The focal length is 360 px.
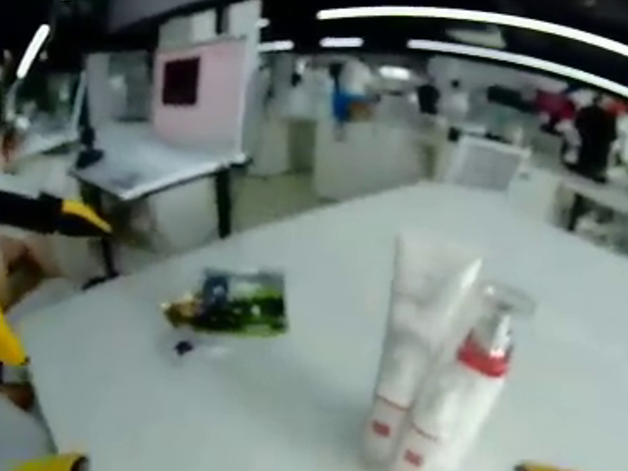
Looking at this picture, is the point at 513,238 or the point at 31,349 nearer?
the point at 31,349

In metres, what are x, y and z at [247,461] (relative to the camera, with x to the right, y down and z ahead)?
(-0.054, 0.181, 0.252)

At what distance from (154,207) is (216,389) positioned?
175.6 cm

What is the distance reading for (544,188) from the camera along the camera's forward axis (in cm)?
199.8

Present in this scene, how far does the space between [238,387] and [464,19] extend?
4.598 meters

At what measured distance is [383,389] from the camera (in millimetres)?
230

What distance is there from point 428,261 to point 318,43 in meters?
4.733

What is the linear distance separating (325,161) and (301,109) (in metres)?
0.625

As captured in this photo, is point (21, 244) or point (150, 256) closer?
point (21, 244)

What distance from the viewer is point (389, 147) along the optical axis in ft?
8.929

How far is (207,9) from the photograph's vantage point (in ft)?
1.807

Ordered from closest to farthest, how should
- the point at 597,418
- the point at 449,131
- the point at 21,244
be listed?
the point at 597,418 < the point at 21,244 < the point at 449,131

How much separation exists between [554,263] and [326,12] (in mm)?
4417

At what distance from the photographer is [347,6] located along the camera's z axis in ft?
12.688

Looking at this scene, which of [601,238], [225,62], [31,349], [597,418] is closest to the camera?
[597,418]

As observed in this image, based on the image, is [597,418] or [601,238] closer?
[597,418]

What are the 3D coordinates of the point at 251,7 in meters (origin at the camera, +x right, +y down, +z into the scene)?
(-0.684, -2.689, 3.633)

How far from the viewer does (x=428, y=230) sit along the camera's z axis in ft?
2.531

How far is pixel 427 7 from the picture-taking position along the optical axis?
3.547 m

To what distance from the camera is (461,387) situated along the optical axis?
21.5 cm

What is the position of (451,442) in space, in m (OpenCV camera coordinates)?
(0.105, 0.149, 0.227)

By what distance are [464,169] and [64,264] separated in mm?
1990

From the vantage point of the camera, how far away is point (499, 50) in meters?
3.533
